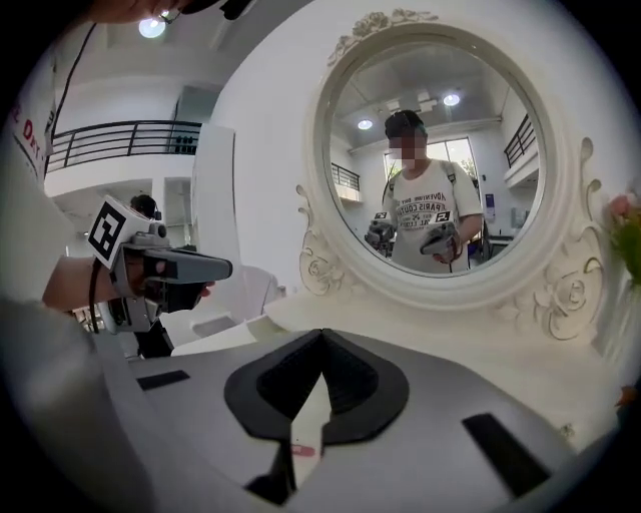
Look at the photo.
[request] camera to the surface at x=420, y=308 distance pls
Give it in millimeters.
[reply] Its depth is about 230 millimeters.
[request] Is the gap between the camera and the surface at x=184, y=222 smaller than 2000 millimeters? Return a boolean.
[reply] False
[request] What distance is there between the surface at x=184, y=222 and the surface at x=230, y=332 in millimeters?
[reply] Straight line: 4414 millimeters.
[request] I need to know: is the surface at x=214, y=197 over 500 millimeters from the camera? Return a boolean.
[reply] True
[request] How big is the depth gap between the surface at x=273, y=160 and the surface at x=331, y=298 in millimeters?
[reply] Close to 158 millimeters.
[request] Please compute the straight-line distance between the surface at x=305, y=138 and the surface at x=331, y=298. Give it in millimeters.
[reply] About 425 millimeters, straight-line.
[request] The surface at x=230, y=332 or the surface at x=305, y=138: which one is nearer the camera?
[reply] The surface at x=305, y=138 is closer to the camera.
